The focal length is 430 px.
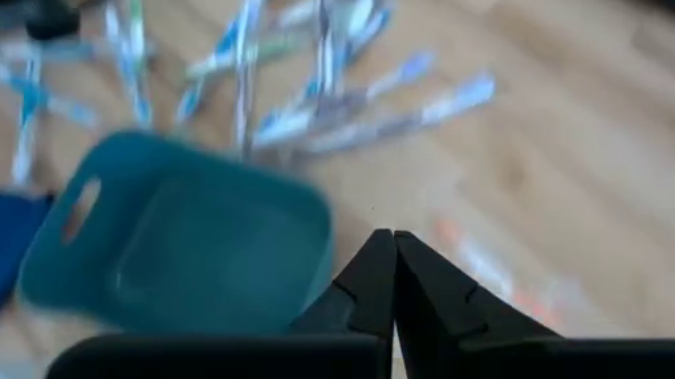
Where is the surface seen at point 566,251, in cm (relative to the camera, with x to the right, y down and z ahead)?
(17.2, 4.6, 31.8)

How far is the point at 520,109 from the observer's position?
14.27 inches

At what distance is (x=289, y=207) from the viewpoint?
1.200ft

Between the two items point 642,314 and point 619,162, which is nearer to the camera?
point 642,314

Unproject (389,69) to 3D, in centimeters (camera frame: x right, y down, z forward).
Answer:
(4.8, -11.2, 39.8)

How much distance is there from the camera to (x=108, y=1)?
499 millimetres

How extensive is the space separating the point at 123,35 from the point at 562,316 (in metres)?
0.500

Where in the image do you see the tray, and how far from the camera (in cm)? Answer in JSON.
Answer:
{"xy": [181, 245], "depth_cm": 37.8}

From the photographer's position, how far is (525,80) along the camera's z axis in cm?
37.0

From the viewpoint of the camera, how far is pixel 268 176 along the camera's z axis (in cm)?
34.6

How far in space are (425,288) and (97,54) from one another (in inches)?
20.10

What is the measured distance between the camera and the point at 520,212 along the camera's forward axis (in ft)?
1.095

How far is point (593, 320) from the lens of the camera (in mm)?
300

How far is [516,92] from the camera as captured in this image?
36.8cm

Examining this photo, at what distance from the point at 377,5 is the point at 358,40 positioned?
1.74 inches

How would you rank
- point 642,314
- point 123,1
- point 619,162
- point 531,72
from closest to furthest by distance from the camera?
point 642,314 < point 619,162 < point 531,72 < point 123,1

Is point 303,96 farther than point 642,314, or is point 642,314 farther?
point 303,96

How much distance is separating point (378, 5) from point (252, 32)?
0.130 m
